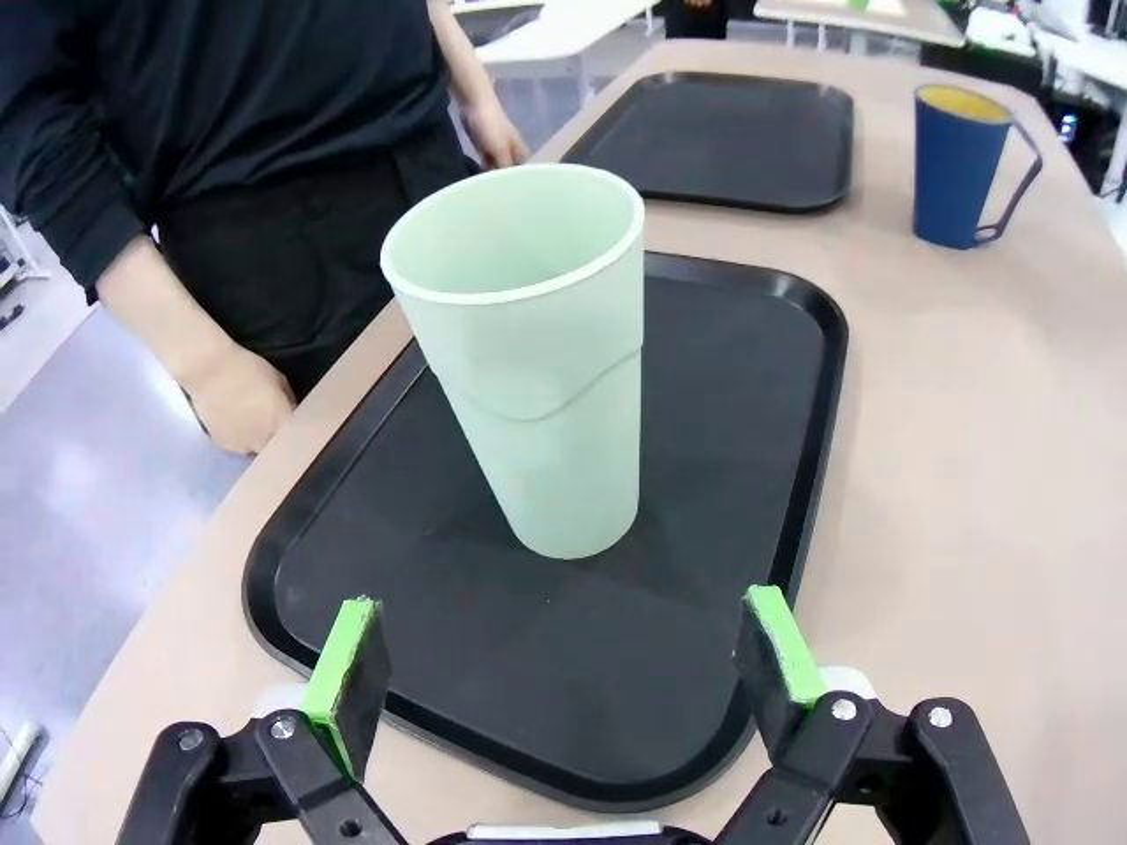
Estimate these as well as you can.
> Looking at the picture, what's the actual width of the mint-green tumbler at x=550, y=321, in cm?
7 cm
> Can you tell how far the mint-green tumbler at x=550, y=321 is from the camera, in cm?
18 cm
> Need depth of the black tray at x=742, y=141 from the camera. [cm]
57 cm
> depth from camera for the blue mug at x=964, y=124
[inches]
13 in
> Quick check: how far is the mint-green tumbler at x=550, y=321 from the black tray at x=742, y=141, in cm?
50 cm
